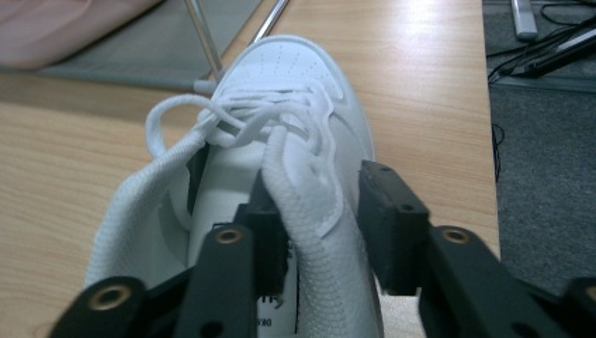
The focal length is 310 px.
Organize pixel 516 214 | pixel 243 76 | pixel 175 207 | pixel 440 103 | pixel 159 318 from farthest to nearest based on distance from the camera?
1. pixel 516 214
2. pixel 440 103
3. pixel 243 76
4. pixel 175 207
5. pixel 159 318

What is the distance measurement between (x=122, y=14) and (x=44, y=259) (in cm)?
29.1

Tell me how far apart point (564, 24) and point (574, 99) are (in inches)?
15.83

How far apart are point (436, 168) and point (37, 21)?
42.0 centimetres

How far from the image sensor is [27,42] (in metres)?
0.30

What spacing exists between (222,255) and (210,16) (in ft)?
1.18

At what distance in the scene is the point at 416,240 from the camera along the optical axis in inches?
2.95

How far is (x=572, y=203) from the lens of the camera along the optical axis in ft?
2.88

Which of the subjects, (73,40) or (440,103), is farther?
(73,40)

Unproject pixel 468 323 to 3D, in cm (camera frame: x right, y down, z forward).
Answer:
(3.0, 2.6, 5.2)

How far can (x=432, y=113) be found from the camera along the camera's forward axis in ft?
0.75

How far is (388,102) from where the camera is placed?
241mm

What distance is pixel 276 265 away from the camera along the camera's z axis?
78 millimetres

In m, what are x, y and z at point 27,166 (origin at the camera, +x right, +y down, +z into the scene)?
(-0.220, -0.002, 0.248)

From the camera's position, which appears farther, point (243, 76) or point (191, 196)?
point (243, 76)

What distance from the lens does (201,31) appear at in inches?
8.55

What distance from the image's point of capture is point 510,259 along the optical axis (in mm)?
818
